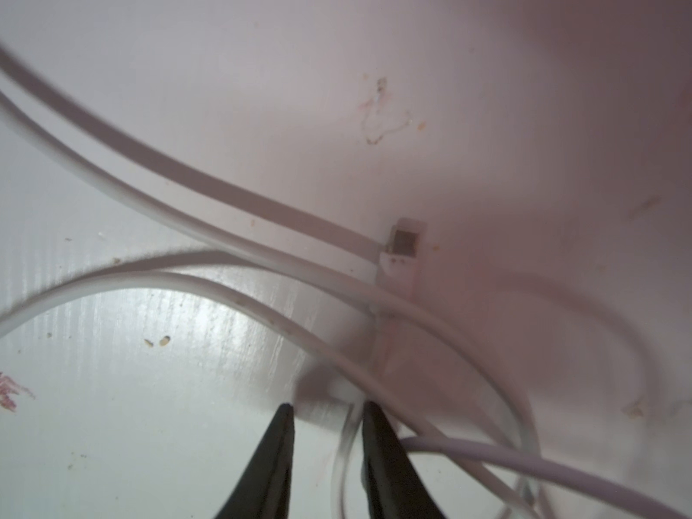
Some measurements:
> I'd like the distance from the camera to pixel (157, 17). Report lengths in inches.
2.7 inches
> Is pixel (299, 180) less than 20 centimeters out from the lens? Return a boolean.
true
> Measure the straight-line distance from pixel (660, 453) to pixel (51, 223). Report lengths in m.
0.216 meters
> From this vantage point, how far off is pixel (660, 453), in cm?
11.4 centimeters
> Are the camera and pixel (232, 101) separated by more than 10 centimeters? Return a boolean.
false
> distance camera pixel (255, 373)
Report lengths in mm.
98 millimeters
